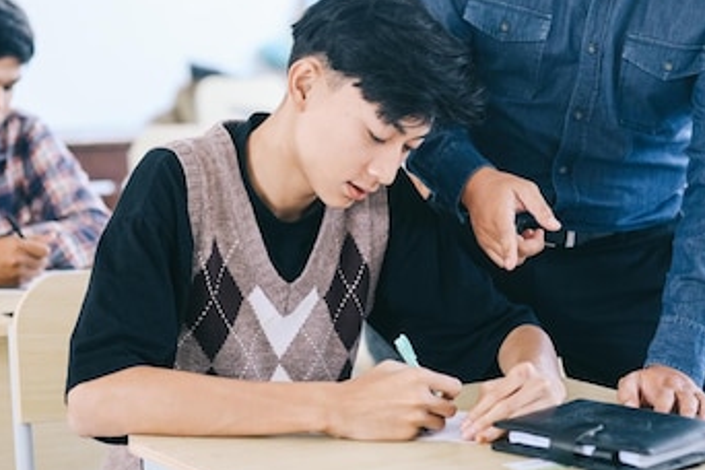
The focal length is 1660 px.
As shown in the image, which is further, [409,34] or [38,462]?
[38,462]

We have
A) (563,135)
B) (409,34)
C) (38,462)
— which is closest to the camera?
(409,34)

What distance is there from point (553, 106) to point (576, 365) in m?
0.34

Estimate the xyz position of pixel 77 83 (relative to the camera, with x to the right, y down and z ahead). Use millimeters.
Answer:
(-1088, -600, 6603)

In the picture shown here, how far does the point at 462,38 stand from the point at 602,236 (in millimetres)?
308

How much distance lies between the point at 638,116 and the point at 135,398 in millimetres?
749

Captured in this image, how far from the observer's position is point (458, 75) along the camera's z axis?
1747 mm

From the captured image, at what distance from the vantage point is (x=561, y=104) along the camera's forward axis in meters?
2.06

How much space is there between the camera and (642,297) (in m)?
2.10

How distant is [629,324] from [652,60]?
13.5 inches

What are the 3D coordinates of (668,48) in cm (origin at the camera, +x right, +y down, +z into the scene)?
(38, -23, 199)

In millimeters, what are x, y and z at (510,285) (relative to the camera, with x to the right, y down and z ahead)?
(202, 65, 2118)

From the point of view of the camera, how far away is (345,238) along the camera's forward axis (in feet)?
6.22

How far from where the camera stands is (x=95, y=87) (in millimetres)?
6636

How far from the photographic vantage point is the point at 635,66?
200cm

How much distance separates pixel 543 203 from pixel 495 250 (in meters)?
0.08

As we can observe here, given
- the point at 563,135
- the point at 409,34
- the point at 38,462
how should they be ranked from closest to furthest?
the point at 409,34 → the point at 563,135 → the point at 38,462

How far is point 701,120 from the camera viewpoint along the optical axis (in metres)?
1.99

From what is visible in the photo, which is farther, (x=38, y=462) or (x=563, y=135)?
(x=38, y=462)

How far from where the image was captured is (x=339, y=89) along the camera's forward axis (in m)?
1.76

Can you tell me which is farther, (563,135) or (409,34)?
(563,135)

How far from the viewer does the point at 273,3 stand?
23.3ft

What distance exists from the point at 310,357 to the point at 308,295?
0.07 metres
